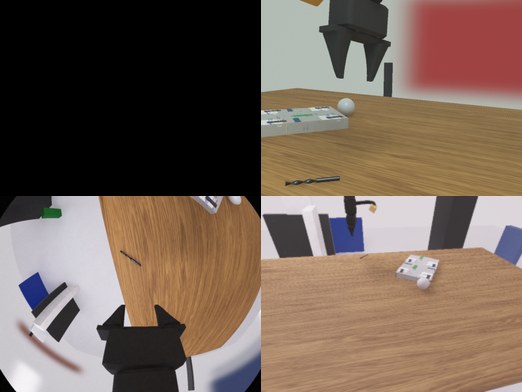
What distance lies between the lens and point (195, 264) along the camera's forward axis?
7.33 inches

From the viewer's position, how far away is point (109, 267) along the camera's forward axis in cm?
119.5

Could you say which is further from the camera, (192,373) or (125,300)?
(192,373)

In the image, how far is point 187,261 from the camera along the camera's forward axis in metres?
0.19

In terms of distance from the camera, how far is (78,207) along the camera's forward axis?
72.8 centimetres

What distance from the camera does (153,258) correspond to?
19.9 cm

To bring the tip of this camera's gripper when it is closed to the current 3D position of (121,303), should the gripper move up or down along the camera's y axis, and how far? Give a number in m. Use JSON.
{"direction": "down", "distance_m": 0.140}

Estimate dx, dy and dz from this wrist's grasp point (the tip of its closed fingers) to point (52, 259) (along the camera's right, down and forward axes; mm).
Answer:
(-1450, -643, 1089)

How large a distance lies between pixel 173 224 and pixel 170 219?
0.01 metres

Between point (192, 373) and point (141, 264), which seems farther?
point (192, 373)

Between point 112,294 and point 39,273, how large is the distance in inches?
76.47

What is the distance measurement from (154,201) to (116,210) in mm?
85

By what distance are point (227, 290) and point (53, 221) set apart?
2069mm

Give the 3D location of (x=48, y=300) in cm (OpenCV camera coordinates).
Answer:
(-128.2, 10.5, 106.0)

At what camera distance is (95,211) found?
0.78m

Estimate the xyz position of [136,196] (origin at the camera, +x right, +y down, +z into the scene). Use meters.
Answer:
(0.013, -0.206, 0.122)

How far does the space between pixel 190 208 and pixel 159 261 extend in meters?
0.16

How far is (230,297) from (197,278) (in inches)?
8.04

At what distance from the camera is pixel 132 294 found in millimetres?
263

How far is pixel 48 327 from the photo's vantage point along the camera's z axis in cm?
99.0

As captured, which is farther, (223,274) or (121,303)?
(121,303)

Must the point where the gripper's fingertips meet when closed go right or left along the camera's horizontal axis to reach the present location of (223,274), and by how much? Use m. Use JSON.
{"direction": "right", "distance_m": 0.263}

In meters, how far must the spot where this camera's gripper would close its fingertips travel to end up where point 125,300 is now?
0.15

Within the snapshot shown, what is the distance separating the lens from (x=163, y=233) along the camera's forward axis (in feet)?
0.54

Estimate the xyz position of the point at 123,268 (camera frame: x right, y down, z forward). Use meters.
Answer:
(-0.017, -0.062, 0.225)
